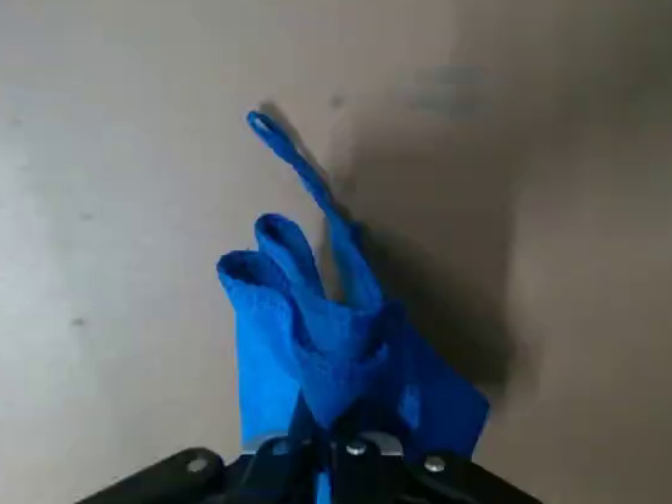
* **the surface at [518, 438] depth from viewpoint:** 27 cm
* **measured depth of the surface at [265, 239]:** 16 cm
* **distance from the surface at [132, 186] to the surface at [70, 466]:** 17 cm
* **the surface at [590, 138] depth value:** 20 cm
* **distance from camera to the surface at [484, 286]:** 23 cm
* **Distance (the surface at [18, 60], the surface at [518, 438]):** 30 cm
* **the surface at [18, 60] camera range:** 19 cm
